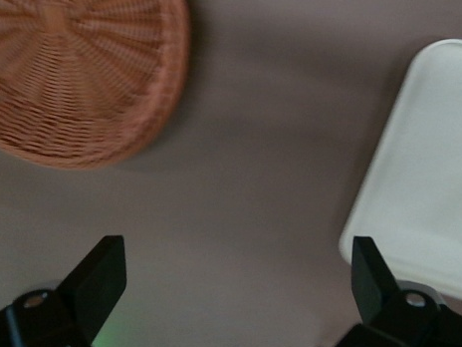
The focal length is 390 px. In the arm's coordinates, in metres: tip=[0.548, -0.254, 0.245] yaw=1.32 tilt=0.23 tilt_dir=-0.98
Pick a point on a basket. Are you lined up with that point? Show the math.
Basket: at (70, 16)
Where the gripper would land: (293, 90)
Error right in the image ≈ -0.222 m
Error up in the image ≈ 0.073 m
Image right, in the arm's axes = (cos(yaw), sin(yaw)) = (cos(1.32), sin(1.32)) = (0.248, 0.969)
Image up, in the arm's axes = (-sin(yaw), cos(yaw)) = (-0.969, 0.248)
Move = error right * image right + error up * image up = -0.222 * (0.248, 0.969) + 0.073 * (-0.969, 0.248) = (-0.126, -0.197) m
New position = tip + move = (0.548, -0.254) + (-0.126, -0.197) = (0.422, -0.451) m
Distance to move = sqrt((-0.126)^2 + (-0.197)^2) = 0.234 m
Lined up (within 0.02 m)? 0.234 >= 0.02, so no
